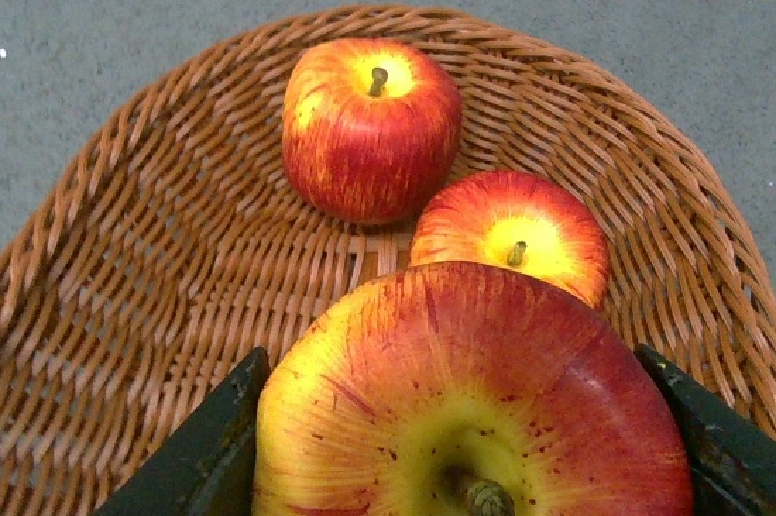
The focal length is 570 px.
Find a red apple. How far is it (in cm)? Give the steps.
Location: (460, 355)
Edges: (258, 414), (670, 414)
Span in the image = 670 - 258 = 412 px
Physical span: about 5.8 cm
Distance = focal length * physical span / span in the image = 570 * 5.8 / 412 = 8.0 cm
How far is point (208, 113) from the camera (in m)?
0.231
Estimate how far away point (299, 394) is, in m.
0.077
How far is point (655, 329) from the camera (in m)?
0.203
